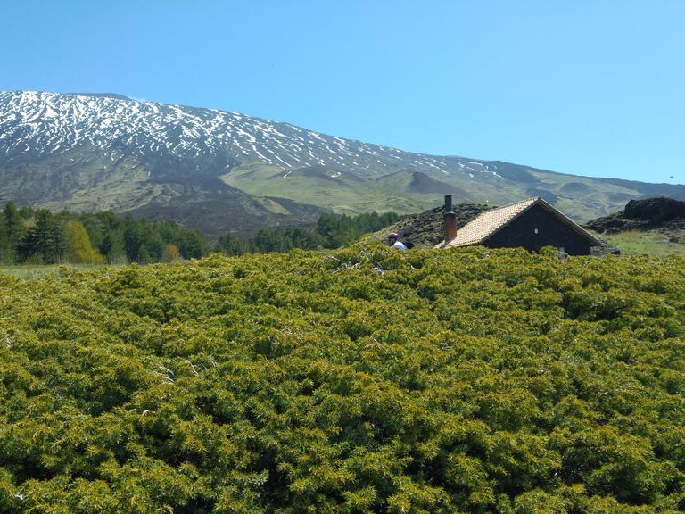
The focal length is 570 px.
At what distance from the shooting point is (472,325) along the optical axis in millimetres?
6311

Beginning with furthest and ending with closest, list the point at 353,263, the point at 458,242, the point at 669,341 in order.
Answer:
the point at 458,242 → the point at 353,263 → the point at 669,341

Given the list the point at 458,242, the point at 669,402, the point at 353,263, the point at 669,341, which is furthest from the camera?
the point at 458,242

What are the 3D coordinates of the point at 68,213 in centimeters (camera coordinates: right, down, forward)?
(-2888, -454, 5916)

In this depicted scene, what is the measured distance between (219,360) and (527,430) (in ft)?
9.11

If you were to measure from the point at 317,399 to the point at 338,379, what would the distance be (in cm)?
28

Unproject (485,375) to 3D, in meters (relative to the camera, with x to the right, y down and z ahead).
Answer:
(1.31, 1.09, 5.24)

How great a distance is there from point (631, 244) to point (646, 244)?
0.67 m

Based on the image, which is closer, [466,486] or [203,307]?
[466,486]

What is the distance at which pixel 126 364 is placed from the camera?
16.1ft

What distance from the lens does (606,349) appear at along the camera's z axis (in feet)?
19.3

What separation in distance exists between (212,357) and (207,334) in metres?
0.45

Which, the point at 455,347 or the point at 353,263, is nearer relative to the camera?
the point at 455,347

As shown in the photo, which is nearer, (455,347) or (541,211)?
(455,347)

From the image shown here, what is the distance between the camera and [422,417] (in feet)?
14.9

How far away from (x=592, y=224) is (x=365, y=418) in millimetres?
36808

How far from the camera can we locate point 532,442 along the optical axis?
450 cm

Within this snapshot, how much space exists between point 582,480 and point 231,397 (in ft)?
9.39

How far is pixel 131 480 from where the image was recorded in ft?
12.7

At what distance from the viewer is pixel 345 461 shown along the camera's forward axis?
4200 millimetres

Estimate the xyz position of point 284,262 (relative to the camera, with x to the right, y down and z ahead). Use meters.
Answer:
(-0.84, 0.08, 8.13)

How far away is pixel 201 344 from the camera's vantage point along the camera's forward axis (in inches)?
216

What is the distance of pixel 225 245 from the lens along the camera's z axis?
3055 inches
